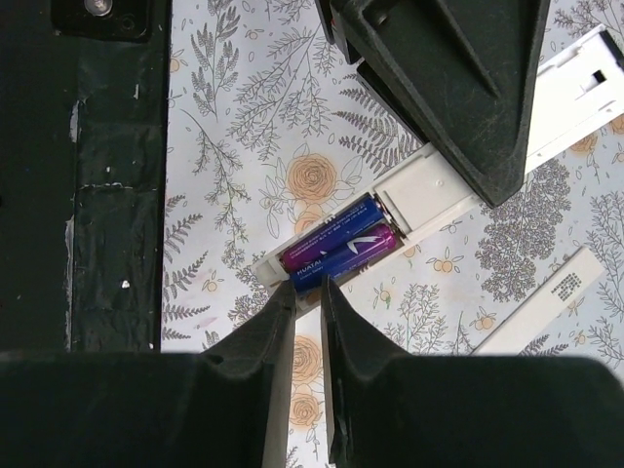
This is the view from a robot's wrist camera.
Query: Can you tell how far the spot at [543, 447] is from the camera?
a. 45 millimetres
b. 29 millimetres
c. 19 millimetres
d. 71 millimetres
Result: b
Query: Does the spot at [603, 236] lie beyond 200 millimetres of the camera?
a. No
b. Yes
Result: b
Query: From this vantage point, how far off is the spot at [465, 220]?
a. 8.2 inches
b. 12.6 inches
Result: b
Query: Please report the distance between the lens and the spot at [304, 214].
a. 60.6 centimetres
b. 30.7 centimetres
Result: b
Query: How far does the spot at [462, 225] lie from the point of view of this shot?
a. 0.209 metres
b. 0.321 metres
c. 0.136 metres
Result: b
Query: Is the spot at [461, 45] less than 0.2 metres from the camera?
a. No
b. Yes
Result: b
